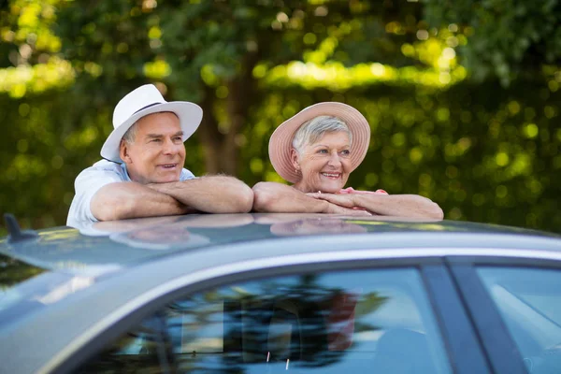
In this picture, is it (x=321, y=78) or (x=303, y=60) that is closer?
(x=303, y=60)

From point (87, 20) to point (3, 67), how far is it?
38.6 inches

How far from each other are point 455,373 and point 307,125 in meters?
2.14

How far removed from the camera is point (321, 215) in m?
2.77

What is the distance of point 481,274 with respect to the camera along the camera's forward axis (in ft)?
7.45

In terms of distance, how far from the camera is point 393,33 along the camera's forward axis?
9125 millimetres

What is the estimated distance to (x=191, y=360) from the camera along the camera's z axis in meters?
2.14

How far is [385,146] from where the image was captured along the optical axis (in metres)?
11.6

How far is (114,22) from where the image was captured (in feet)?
27.9

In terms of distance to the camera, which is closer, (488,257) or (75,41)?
(488,257)

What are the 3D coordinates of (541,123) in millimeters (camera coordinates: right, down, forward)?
(3247, -784, 11172)

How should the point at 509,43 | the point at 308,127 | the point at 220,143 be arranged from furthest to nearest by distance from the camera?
the point at 220,143
the point at 509,43
the point at 308,127

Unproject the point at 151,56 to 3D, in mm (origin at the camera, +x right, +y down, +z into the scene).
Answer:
(-1260, -1269, 8750)

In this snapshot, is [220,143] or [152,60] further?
[220,143]

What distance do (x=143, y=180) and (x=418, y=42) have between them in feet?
19.8

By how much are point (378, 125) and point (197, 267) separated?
31.3 feet

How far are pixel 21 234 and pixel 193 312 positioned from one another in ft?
2.54

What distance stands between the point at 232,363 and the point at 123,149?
204 cm

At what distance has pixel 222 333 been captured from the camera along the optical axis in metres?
2.18

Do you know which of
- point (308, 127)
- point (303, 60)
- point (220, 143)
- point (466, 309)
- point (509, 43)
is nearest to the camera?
point (466, 309)

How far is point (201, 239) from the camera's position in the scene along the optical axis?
226 centimetres

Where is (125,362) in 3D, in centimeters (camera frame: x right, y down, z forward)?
(-35, 40, 206)

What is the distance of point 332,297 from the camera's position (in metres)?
2.22
